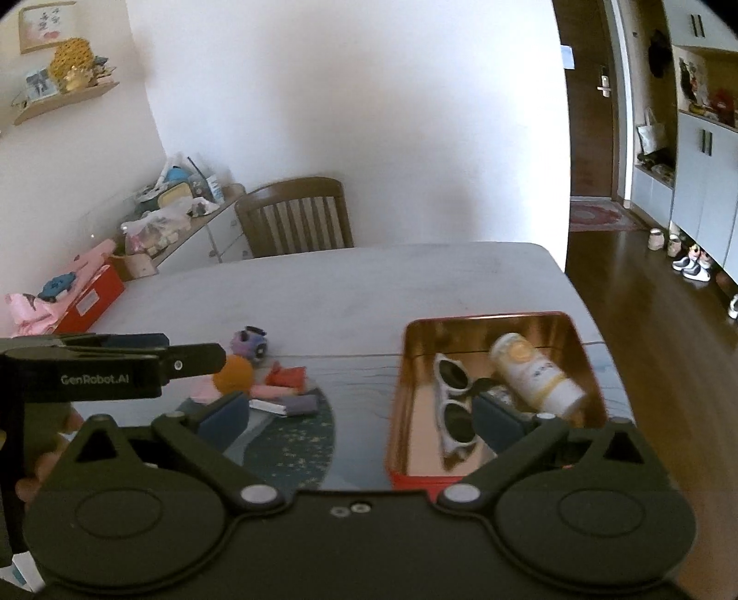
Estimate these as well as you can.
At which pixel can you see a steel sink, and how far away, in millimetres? no steel sink in view
What depth does the camera see the dark round mat at, in millimetres? Number only. 334
Say the depth of the red tin. (Unit: millimetres) Number only. 278
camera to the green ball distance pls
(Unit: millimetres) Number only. green ball not visible
